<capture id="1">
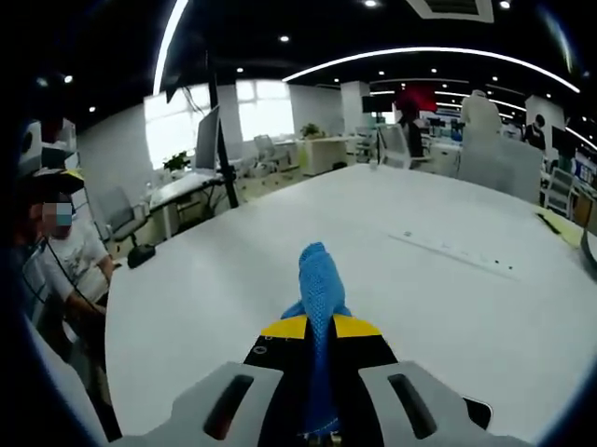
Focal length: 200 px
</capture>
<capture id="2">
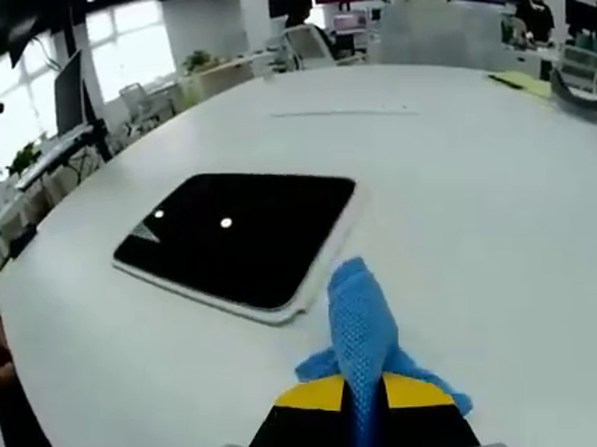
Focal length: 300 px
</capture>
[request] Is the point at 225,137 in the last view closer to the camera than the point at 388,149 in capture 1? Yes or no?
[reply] yes
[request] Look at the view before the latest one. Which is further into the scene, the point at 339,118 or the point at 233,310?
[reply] the point at 339,118
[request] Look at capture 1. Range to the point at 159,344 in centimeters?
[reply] approximately 18.2 cm
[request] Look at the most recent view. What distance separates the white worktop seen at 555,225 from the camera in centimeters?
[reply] approximately 17.4 cm
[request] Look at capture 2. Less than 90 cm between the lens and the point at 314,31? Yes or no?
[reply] no
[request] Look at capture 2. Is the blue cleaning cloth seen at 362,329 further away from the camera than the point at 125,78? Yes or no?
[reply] no
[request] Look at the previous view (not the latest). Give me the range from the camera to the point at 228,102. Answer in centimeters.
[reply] approximately 376.5 cm
